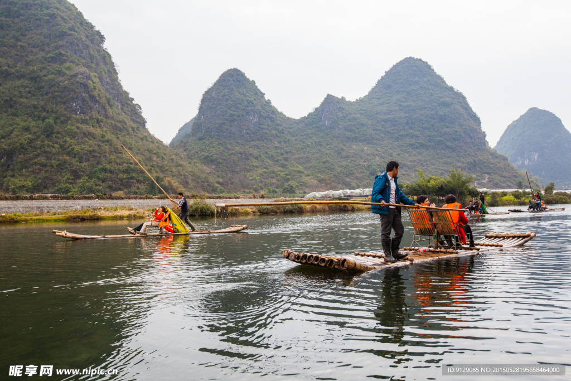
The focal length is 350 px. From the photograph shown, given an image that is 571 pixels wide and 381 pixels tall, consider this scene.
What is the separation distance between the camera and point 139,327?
4.79 m

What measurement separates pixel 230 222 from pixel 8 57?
70.8 m

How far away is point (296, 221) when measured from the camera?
24.2m

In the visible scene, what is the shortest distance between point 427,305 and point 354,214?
90.8 ft

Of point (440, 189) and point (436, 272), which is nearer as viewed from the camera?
point (436, 272)

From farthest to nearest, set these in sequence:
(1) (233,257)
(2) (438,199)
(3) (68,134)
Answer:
(3) (68,134) > (2) (438,199) > (1) (233,257)

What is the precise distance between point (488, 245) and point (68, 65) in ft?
261

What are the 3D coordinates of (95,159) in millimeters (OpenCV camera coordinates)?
(-29582, -4764, 54719)

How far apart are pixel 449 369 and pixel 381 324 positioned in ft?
3.99

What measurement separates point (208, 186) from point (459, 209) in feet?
223

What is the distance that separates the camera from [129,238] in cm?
1521

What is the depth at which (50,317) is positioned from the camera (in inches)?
204

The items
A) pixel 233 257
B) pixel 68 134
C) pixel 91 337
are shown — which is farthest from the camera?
pixel 68 134

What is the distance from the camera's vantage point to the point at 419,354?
3768 millimetres

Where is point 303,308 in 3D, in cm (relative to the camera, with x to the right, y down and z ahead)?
(27, 181, 538)

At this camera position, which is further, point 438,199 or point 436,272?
point 438,199

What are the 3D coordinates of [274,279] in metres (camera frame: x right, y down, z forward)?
(-0.24, 1.85, 7.30)

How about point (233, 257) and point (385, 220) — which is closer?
point (385, 220)

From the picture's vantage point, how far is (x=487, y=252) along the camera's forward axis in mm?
10125

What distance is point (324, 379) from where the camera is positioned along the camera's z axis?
3.32 m

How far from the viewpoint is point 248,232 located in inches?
680

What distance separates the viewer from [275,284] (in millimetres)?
6875

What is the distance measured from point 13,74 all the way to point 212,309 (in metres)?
80.6
